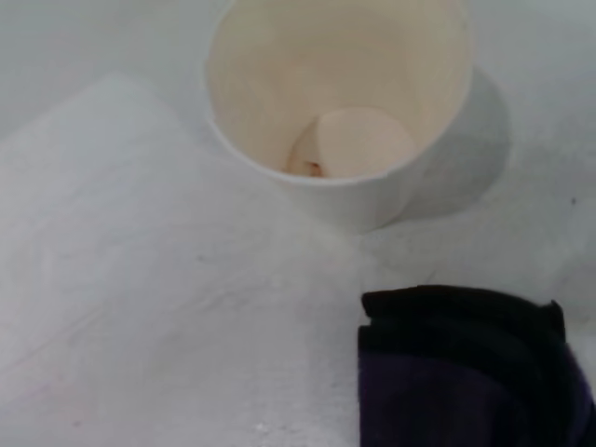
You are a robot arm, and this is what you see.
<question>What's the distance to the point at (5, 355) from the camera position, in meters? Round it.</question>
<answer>0.21 meters.</answer>
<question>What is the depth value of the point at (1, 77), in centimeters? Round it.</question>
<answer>About 25 centimeters from the camera.</answer>
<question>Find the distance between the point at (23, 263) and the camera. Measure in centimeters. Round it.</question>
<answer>The point at (23, 263) sits about 22 centimeters away.</answer>
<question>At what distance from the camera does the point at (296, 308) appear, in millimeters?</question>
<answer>It's roughly 198 millimeters from the lens.</answer>
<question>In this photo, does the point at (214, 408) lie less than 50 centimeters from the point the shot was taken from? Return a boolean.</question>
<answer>true</answer>
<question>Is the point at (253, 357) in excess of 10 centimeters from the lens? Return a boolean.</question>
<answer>true</answer>
